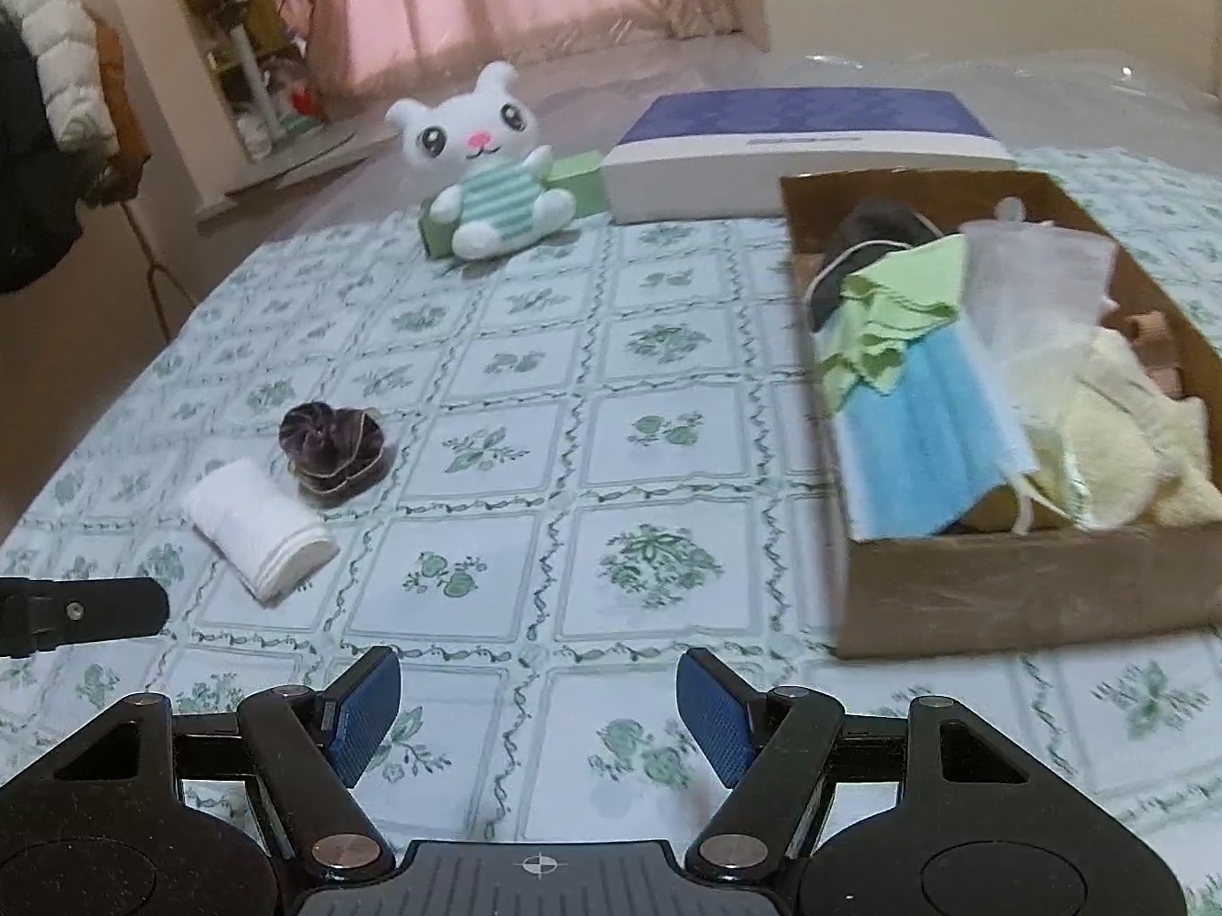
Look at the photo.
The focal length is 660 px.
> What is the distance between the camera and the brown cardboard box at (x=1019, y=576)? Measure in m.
~0.17 m.
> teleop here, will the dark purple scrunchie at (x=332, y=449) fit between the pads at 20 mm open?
No.
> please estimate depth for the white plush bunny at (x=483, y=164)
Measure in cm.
~51 cm.
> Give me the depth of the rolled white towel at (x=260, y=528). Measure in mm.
~324 mm.
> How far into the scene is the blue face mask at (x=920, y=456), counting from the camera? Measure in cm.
~24 cm.
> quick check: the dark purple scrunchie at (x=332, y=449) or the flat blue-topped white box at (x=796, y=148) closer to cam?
The dark purple scrunchie.
